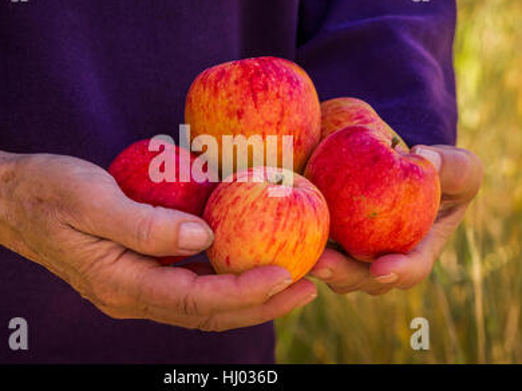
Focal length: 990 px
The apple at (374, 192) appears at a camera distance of 0.499 meters.
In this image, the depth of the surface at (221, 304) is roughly 0.470 meters.
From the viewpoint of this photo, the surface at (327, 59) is 0.634 meters away.
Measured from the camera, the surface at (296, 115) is 0.515 meters away.
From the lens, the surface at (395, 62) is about 0.609 meters away.
